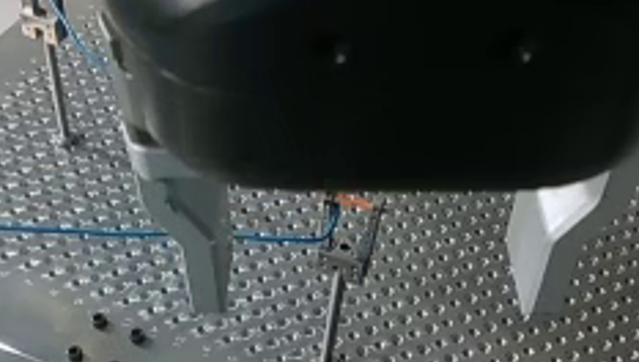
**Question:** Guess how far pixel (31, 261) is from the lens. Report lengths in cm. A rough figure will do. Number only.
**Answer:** 61

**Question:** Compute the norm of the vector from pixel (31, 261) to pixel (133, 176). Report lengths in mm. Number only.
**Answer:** 116

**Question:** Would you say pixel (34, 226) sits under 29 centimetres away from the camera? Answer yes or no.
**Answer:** No

